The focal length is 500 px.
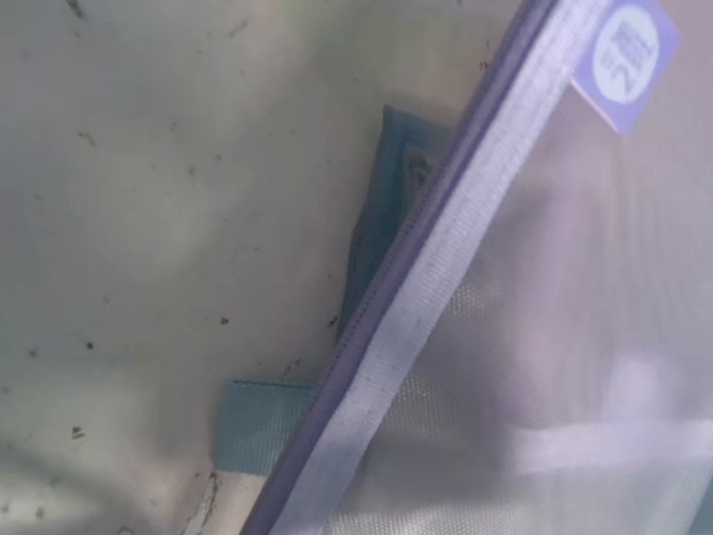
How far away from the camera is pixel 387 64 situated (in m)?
0.116

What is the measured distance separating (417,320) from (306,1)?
0.067m

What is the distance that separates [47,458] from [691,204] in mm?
145

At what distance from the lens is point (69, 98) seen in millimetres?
95

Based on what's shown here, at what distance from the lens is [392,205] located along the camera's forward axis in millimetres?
120

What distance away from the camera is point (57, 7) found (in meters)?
0.092

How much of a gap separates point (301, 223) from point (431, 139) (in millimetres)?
37

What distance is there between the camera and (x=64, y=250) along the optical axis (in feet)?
0.317

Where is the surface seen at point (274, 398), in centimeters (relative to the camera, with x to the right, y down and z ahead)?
(-1.9, 2.9, 11.5)

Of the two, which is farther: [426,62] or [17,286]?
[426,62]

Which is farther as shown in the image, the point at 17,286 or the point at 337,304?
the point at 337,304

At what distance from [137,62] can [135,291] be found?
0.040m

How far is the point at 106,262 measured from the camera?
0.099 metres

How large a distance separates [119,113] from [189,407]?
5.6 centimetres

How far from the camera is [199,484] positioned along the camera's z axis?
0.365 feet

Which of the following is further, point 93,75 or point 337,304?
point 337,304

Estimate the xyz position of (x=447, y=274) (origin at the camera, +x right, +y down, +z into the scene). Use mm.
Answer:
(16, 2, 86)

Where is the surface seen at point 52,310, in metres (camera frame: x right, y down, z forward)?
(-0.057, 0.008, 0.097)

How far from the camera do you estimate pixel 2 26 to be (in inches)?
3.54

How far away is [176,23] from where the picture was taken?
0.100 metres

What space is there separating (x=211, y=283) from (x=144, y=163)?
2.5 centimetres
